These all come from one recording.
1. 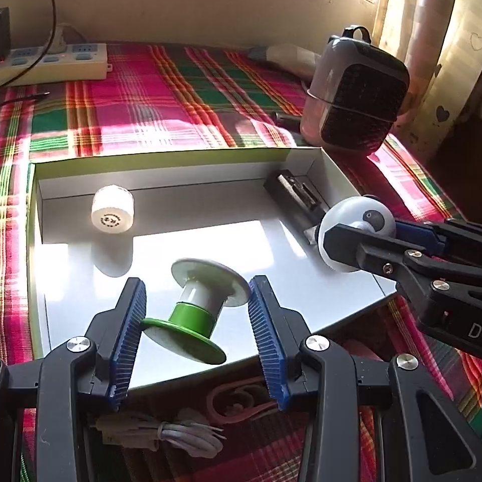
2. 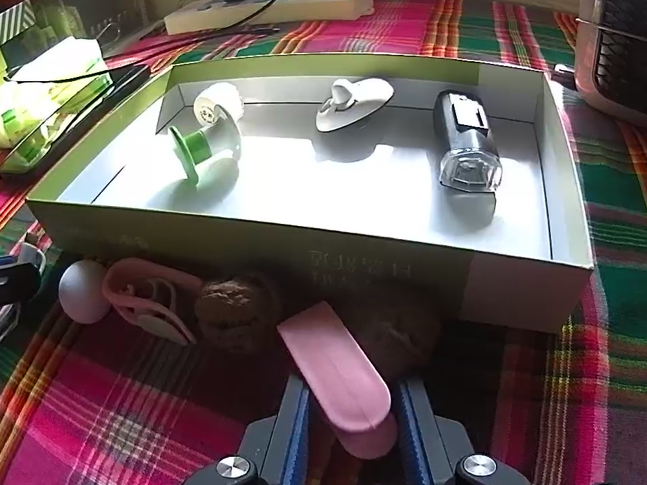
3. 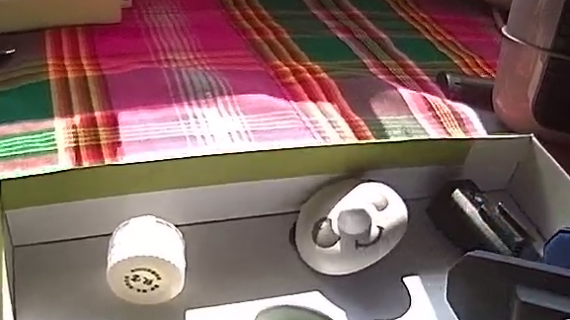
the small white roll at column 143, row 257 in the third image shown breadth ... 2.7 cm.
